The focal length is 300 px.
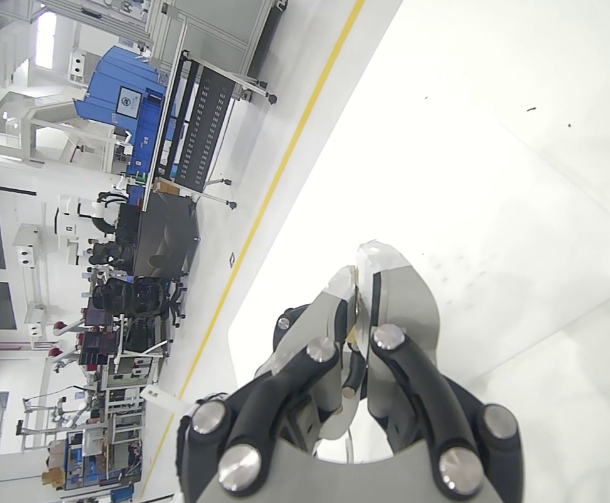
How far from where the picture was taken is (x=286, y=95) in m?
2.419

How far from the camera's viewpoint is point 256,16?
8.666ft

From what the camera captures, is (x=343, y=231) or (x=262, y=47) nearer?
(x=343, y=231)

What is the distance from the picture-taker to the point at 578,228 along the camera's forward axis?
0.215 meters

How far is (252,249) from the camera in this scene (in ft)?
8.477

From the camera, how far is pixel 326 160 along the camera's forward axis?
20.70 inches

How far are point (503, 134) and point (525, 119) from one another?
0.071ft

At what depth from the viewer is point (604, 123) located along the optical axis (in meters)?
0.208

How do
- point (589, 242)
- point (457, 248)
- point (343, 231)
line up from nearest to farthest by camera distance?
point (589, 242), point (457, 248), point (343, 231)

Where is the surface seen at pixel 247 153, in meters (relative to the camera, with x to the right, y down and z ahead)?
(-0.512, -0.919, 3.002)

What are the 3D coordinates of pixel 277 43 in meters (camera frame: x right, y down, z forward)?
(-0.227, -1.823, 2.751)

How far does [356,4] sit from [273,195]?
1.295m

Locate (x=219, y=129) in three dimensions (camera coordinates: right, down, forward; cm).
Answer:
(-69.8, -102.0, 268.3)

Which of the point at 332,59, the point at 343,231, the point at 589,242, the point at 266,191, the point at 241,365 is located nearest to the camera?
the point at 589,242

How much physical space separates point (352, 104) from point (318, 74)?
179.3 cm

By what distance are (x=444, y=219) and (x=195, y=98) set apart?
268.9 cm

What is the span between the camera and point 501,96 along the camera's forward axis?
0.282 meters

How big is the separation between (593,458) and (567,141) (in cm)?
25.6

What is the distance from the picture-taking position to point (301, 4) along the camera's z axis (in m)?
2.428

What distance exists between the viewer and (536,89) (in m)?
0.255

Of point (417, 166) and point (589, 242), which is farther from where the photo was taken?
point (417, 166)

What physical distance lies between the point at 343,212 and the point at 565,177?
0.289 meters

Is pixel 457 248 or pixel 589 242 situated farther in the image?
pixel 457 248
